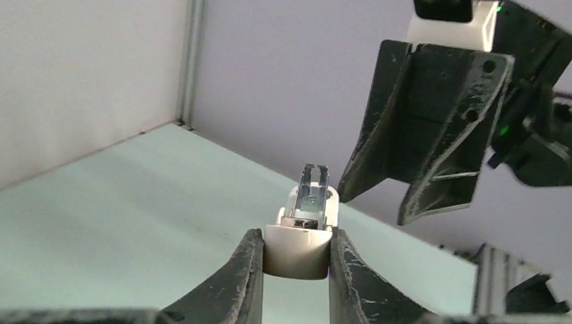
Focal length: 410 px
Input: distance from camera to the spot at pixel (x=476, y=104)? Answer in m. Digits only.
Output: 0.252
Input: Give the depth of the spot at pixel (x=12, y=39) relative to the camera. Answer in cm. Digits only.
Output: 57.7
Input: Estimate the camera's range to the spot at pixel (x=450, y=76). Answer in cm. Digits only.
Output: 27.8
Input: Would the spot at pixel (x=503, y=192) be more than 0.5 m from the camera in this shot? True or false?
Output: true
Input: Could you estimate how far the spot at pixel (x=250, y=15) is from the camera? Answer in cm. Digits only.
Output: 85.3
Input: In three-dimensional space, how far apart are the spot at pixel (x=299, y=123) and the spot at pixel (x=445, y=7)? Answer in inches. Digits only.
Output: 24.0
